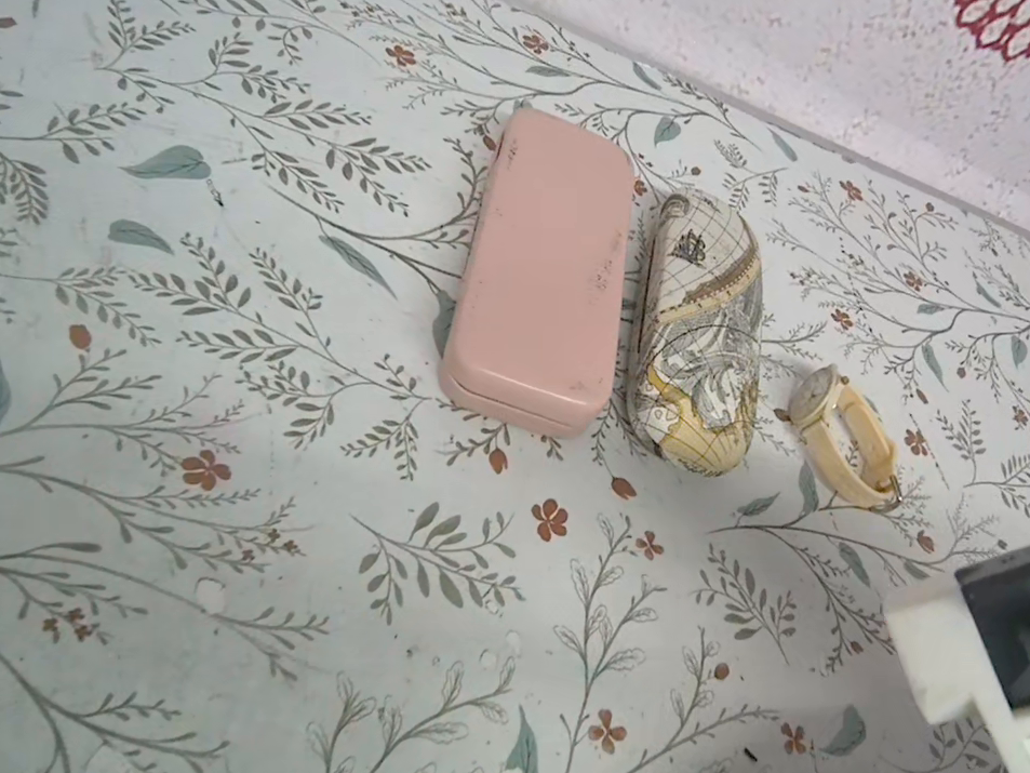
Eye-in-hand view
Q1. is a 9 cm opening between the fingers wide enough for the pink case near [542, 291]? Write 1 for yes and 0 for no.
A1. 1

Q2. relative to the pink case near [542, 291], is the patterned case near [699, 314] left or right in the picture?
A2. right

